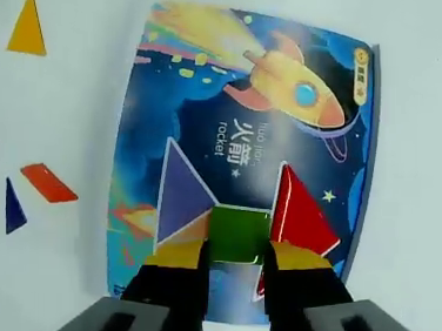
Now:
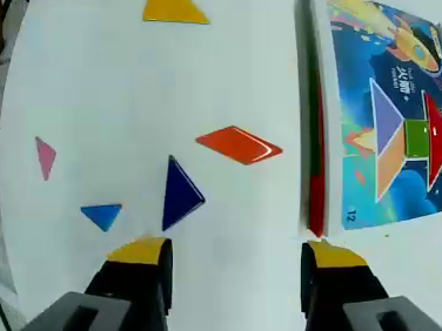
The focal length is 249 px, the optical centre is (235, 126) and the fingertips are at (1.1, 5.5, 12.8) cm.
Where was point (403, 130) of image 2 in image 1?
[207, 221]
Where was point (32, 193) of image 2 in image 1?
out of view
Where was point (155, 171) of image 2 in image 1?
[1, 187]
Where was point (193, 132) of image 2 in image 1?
[19, 162]
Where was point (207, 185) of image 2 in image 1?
[27, 210]
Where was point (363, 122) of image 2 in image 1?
[143, 197]
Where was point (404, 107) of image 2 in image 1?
[229, 185]
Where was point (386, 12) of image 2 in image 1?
[255, 26]
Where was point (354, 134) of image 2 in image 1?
[125, 209]
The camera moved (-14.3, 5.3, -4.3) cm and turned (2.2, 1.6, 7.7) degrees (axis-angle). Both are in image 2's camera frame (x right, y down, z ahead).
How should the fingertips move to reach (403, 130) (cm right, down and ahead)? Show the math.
Match in image 1: (207, 221)
Lens distortion: too large to triangulate
Depth by eye ~ 16.7 cm
Right of the camera ~ 13.6 cm
Down from the camera ~ 0.3 cm
Offset = (right, down, depth) - fingertips = (13.6, 0.3, 16.7) - (1.1, 5.5, 12.8) = (12.5, -5.2, 3.9) cm
Between the fingers? no
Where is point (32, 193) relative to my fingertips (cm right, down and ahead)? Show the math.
Match in image 1: out of view, so can't triangulate
Depth by eye ~ 16.2 cm
Right of the camera ~ -18.3 cm
Down from the camera ~ 6.0 cm
Offset = (right, down, depth) - fingertips = (-18.3, 6.0, 16.2) - (1.1, 5.5, 12.8) = (-19.4, 0.5, 3.4) cm
Between the fingers? no
